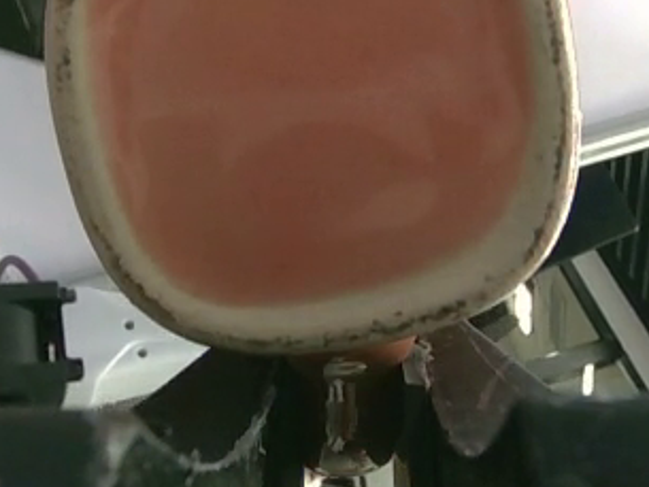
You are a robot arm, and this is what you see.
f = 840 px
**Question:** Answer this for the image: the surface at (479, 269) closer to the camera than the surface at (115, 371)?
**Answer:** yes

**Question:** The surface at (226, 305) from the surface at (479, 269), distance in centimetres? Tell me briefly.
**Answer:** Roughly 2.7 cm.

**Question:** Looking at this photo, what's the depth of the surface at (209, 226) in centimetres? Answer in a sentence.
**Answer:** That's 8.9 cm.

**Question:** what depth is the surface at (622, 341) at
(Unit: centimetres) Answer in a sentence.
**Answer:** The depth is 385.3 cm.

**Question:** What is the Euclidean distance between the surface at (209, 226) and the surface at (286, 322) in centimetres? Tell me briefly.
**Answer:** About 1.3 cm apart.

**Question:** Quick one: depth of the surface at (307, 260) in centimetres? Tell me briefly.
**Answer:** About 8.9 cm.

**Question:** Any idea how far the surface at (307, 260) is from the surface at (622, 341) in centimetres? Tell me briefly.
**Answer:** Around 403.5 cm, point to point.

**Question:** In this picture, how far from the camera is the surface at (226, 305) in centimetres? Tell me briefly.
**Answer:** Approximately 9.1 cm.

